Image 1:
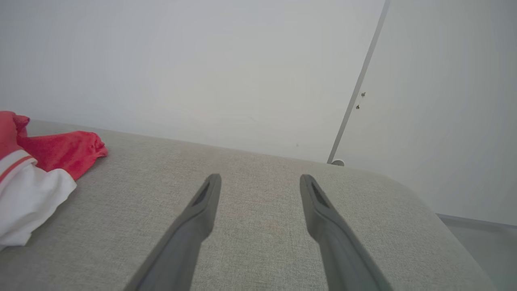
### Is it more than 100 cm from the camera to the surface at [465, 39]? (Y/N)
N.

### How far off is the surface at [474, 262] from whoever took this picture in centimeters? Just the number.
25.9

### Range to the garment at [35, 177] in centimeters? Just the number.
19.6

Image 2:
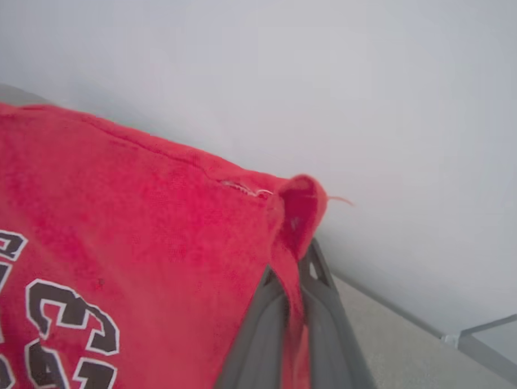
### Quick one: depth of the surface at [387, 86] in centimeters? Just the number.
27.4

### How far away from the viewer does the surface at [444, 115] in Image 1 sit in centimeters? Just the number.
55.0

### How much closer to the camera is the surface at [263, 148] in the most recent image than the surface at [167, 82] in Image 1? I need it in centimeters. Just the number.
7.8

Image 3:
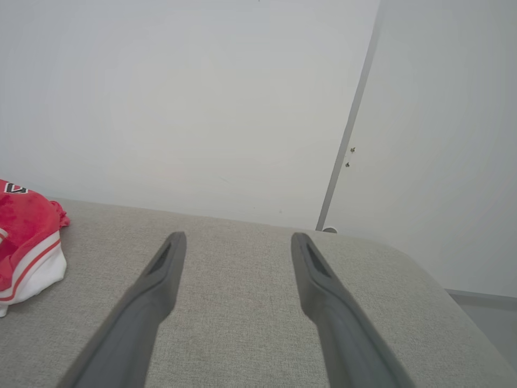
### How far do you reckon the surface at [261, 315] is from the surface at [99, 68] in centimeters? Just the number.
55.4

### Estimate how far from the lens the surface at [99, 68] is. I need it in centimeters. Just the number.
51.0

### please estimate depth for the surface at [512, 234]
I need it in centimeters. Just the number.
76.8

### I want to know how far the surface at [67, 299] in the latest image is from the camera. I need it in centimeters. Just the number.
24.8

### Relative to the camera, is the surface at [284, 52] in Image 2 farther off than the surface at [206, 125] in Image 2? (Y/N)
N.

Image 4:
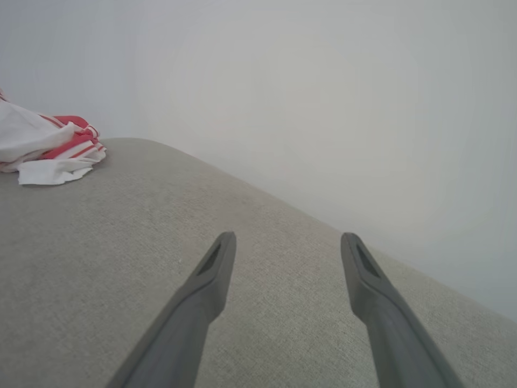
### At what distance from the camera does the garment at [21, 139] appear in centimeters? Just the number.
35.7

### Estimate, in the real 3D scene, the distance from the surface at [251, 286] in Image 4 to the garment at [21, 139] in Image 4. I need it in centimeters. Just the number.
34.9

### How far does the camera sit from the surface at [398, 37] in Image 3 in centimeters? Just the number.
54.8

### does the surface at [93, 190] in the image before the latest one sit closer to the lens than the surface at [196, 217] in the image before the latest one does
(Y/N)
N.

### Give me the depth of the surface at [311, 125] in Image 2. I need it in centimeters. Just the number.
36.5

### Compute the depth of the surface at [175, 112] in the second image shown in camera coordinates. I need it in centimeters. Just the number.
48.8

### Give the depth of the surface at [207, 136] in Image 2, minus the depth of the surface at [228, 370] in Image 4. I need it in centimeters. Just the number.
30.6

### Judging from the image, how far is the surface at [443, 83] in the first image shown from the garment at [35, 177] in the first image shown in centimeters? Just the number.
81.1

